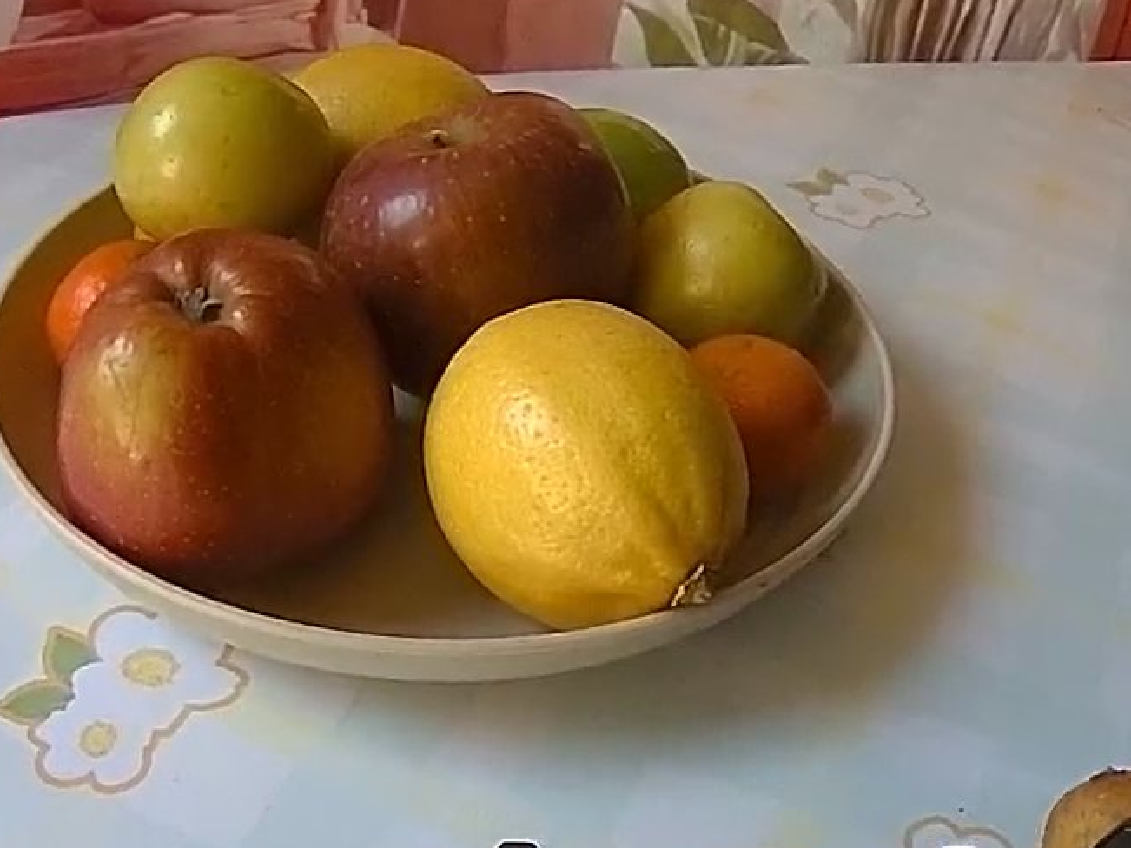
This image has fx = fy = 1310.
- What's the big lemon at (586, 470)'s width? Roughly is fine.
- 5 centimeters
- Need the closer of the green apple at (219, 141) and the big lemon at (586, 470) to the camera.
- The big lemon
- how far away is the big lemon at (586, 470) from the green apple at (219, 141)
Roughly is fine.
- 11 centimeters
